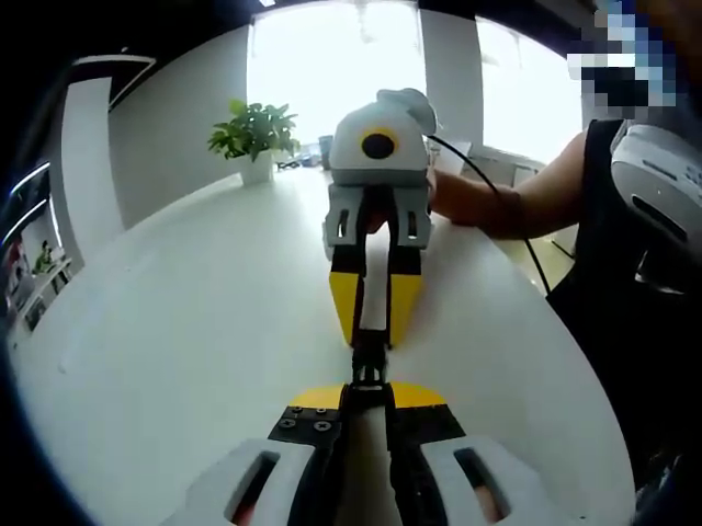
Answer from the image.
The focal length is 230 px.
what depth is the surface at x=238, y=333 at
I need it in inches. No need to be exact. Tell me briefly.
The surface at x=238, y=333 is at a depth of 6 inches.
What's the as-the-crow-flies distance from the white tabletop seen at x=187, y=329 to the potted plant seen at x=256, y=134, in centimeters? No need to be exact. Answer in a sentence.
The direct distance between the white tabletop seen at x=187, y=329 and the potted plant seen at x=256, y=134 works out to 78 centimeters.
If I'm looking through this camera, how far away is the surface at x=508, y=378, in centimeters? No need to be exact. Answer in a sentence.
In this image, the depth of the surface at x=508, y=378 is roughly 12 centimeters.
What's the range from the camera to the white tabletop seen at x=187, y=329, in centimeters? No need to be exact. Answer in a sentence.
The range from the camera to the white tabletop seen at x=187, y=329 is 16 centimeters.
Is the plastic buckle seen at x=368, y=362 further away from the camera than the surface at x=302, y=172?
No
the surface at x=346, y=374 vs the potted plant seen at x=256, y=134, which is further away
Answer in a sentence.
Comparing how far the surface at x=346, y=374 and the potted plant seen at x=256, y=134 are from the camera, the farther is the potted plant seen at x=256, y=134.
